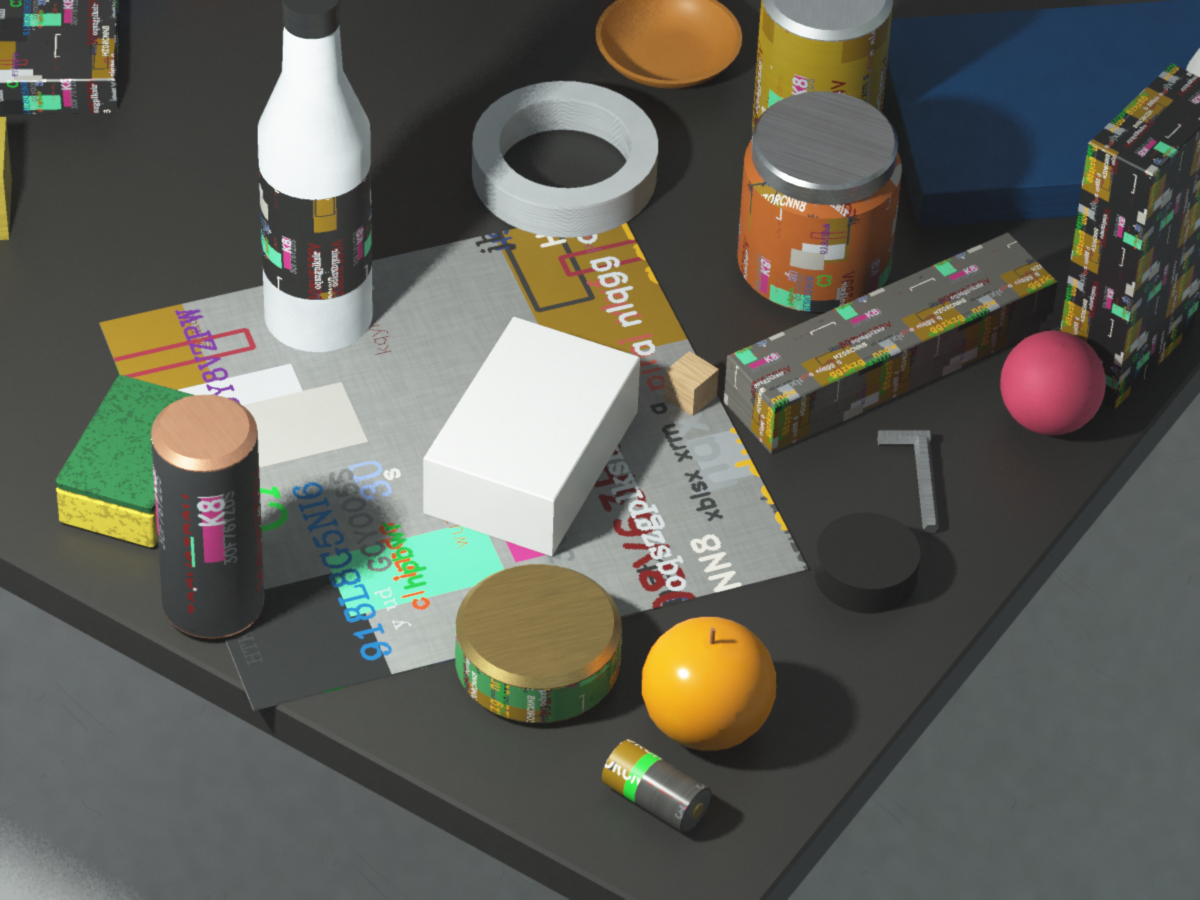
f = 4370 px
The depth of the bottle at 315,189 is 7.6 ft.
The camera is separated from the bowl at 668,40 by 8.5 ft.
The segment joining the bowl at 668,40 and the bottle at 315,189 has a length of 1.1 ft.
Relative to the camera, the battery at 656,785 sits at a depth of 7.1 ft.
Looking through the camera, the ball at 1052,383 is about 7.7 ft away.
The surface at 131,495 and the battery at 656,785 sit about 1.1 ft from each other.
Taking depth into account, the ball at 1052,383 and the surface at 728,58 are 1.1 ft apart.
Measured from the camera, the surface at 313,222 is 7.7 ft away.
